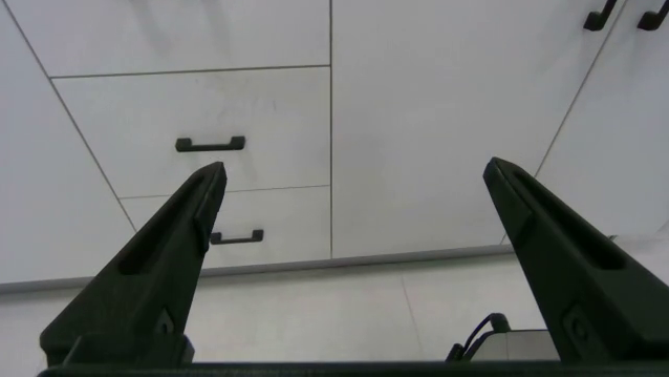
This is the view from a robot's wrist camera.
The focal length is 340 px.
Input: how far away is pixel column 586, row 25 from the camera in this shot
A. 27.6 inches
B. 8.8 inches
C. 12.8 inches
D. 18.8 inches
Output: D.
Input: Less than 40 inches from the camera: is that where pixel column 266, row 318 is?
A. Yes
B. No
Output: A.
Input: Where along the depth axis is pixel column 630, row 343, counting from the camera?
A. 2.8 inches
B. 3.9 inches
Output: A.
Input: Which of the two, pixel column 617, row 141 or pixel column 588, row 17, is further from the camera?
A. pixel column 588, row 17
B. pixel column 617, row 141
Output: B.
